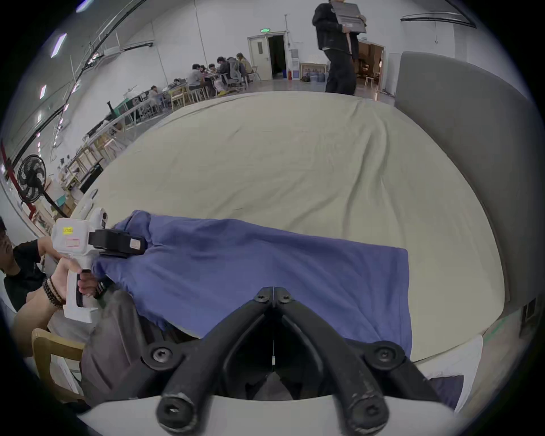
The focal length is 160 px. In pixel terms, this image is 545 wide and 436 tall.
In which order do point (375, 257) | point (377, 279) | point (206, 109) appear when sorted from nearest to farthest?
1. point (377, 279)
2. point (375, 257)
3. point (206, 109)

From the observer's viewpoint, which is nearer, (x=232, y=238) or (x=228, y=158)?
(x=232, y=238)

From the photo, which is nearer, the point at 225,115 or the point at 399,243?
the point at 399,243

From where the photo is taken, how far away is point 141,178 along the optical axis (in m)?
0.451

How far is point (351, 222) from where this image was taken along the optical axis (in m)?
0.267

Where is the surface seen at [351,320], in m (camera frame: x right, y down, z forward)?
(0.088, 0.114, 0.142)

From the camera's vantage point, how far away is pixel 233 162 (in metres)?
0.409

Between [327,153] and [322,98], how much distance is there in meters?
0.724

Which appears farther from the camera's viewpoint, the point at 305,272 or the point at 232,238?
the point at 232,238

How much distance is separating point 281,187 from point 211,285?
23.1 centimetres

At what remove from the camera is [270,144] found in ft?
1.467

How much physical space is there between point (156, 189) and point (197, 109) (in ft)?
2.990

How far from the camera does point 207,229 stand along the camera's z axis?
0.246 metres

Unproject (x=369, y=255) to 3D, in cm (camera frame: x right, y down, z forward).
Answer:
(14.7, 5.6, 21.3)

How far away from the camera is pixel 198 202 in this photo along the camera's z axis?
0.333m

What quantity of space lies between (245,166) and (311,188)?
0.181m

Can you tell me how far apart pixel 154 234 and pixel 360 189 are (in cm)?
43.2

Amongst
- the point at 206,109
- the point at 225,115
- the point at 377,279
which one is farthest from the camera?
the point at 206,109

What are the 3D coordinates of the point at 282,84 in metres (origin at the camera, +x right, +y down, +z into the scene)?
(0.319, -4.375, 4.072)

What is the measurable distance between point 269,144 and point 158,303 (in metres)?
0.467

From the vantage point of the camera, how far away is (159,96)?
3608mm

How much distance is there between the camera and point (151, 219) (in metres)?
0.285

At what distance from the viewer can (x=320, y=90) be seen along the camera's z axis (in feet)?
10.827
